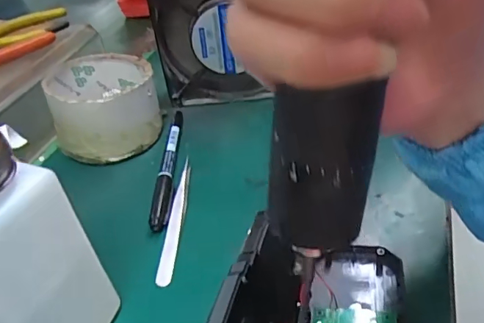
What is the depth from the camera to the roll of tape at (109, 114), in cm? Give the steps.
Edges: (48, 108), (160, 109)
Real size across the line of sight ≈ 9.1 cm
Size in pixels = sqrt((160 - 48)^2 + (109 - 108)^2) = 112 px
Focal length ≈ 470 px
Depth = focal length * real size / size in pixels = 470 * 9.1 / 112 = 38.2 cm
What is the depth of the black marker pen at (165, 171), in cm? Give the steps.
Edges: (179, 111), (155, 232)
Real size across the line of sight ≈ 9.4 cm
Size in pixels = sqrt((179 - 155)^2 + (232 - 111)^2) = 123 px
Depth = focal length * real size / size in pixels = 470 * 9.4 / 123 = 35.9 cm
